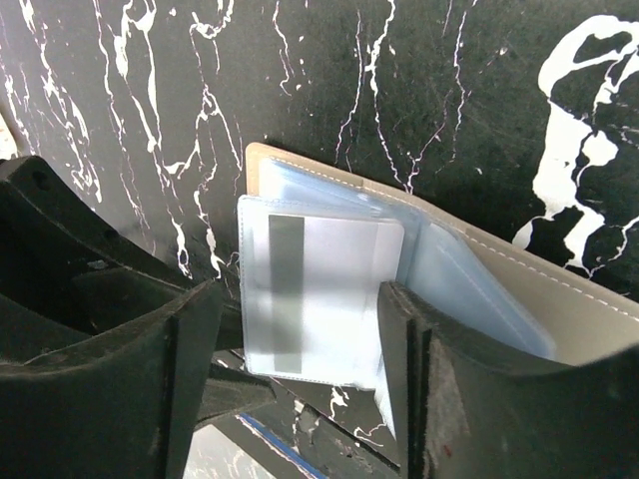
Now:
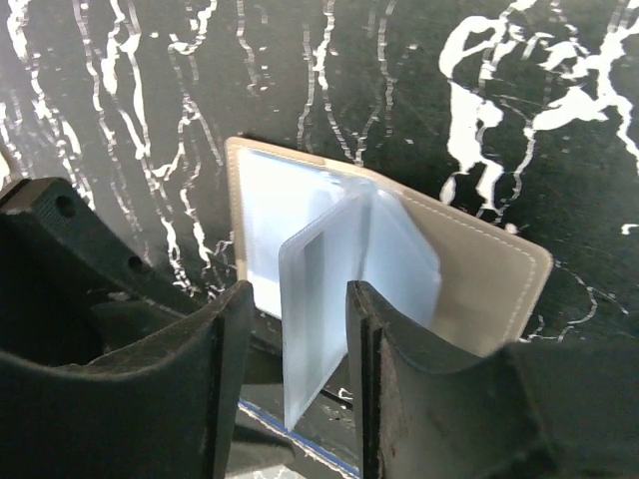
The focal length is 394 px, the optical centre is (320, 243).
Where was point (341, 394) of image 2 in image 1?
[357, 433]
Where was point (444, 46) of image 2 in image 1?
[550, 53]
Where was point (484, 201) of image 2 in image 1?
[572, 256]
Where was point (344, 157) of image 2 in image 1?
[393, 180]
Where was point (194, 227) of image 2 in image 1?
[207, 233]
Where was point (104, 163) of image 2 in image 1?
[113, 151]
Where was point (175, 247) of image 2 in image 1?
[184, 251]
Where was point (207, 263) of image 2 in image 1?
[218, 273]
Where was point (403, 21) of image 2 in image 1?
[493, 16]
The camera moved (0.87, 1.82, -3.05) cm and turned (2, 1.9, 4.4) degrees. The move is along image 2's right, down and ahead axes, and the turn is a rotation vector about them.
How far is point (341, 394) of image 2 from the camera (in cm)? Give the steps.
Match in image 1: (357, 433)
Lens distortion: small
Corrected for the turn = (357, 433) rotated by (-2, -1.9, -4.4) degrees = (360, 447)
Shift in y = 447 − 394 = 53 px
Pixels from centre = 447 − 243 = 204 px
Depth = (focal length × move down − pixels from centre × move ahead) / shift = (394 × 1.82 − 204 × (-3.05)) / 53 = (717.08 − (-622.2)) / 53 = 1339.28 / 53 = 25.3 cm
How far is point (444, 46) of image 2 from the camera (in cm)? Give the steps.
Match in image 1: (550, 53)
Lens distortion: small
Corrected for the turn = (550, 53) rotated by (-2, -1.9, -4.4) degrees = (515, 57)
Shift in x = 515 − 444 = 71 px
Pixels from centre = 515 − 320 = 195 px
Depth = (focal length × move right − pixels from centre × move ahead) / shift = (394 × 0.87 − 195 × (-3.05)) / 71 = (342.78 − (-594.75)) / 71 = 937.53 / 71 = 13.2 cm
